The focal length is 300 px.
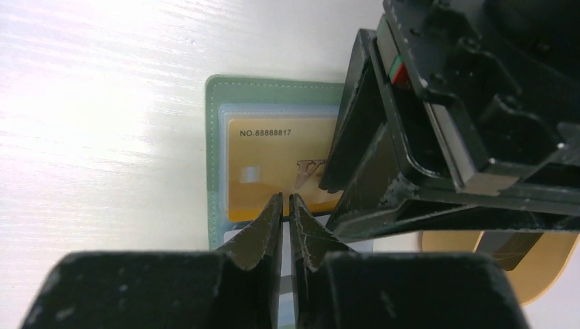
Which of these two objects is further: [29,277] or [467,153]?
[29,277]

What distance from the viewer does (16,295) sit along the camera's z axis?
137mm

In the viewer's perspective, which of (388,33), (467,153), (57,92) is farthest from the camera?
(57,92)

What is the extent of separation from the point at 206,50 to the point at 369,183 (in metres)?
0.094

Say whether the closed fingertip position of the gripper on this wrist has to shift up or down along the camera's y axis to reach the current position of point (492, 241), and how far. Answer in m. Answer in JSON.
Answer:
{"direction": "down", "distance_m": 0.036}

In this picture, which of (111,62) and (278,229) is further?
(111,62)

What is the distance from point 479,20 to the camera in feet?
0.252

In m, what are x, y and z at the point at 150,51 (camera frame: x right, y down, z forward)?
(-0.061, -0.050, 0.129)

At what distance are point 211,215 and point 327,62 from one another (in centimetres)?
10.2

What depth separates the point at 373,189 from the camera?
0.108 m

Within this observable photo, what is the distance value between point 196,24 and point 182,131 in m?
0.049

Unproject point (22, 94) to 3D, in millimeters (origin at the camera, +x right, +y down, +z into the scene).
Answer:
(-108, -29, 119)

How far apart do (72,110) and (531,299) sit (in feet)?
0.977

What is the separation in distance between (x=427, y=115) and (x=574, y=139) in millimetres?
31

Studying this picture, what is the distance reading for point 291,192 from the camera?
155mm

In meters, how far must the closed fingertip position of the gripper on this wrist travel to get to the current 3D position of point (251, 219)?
0.021

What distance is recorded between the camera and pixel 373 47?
102 millimetres

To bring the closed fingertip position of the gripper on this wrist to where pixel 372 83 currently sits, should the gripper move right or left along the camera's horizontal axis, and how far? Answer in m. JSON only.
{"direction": "right", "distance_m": 0.033}

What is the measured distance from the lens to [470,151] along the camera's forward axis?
6.6cm

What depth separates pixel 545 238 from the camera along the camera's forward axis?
0.715 ft

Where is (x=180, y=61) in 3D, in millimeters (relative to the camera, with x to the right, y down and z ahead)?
(-49, -47, 134)

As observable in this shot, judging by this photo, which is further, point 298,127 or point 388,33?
point 298,127

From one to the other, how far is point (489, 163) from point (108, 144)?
0.143 m

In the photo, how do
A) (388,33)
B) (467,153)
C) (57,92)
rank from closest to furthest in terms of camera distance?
(467,153) → (388,33) → (57,92)

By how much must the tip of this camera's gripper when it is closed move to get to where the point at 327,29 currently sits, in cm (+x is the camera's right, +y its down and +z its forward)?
(2.1, -8.7, 0.2)

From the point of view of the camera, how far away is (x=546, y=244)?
217 mm

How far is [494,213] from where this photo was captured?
0.104 metres
